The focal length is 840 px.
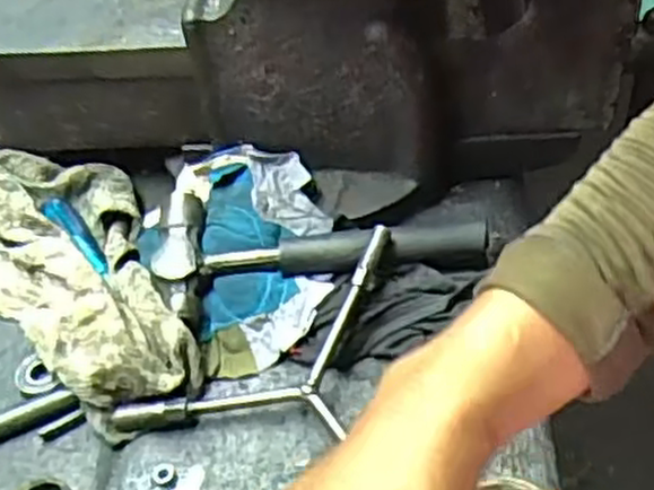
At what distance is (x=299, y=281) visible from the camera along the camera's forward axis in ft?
2.066

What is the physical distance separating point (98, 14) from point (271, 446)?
1.197 ft

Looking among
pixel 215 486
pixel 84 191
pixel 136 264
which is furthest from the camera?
pixel 84 191

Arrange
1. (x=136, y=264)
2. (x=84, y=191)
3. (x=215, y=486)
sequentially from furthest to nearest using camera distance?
(x=84, y=191)
(x=136, y=264)
(x=215, y=486)

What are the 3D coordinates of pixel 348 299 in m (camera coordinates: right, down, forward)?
(0.016, 0.038, 0.597)

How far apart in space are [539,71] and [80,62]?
350 mm

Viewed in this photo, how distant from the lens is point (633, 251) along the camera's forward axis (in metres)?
0.288

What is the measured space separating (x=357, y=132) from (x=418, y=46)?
0.101 m

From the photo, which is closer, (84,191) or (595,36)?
(595,36)

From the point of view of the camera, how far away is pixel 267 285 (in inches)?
24.88

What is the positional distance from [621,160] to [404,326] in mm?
315

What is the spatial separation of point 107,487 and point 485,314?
36.6 cm

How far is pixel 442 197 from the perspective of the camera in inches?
27.85

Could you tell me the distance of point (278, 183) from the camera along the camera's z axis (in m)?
0.668

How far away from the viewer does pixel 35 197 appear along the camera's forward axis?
72.6 cm

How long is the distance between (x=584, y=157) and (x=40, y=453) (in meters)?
0.469

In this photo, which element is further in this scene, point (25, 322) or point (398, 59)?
point (25, 322)

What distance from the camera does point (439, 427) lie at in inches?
10.20

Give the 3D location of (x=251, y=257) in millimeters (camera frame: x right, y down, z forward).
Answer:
(-55, 9, 634)

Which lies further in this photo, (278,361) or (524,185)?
(524,185)

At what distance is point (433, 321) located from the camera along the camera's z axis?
61.2 centimetres

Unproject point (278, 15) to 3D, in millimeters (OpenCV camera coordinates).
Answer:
(-33, -158, 574)

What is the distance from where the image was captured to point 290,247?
63.0cm
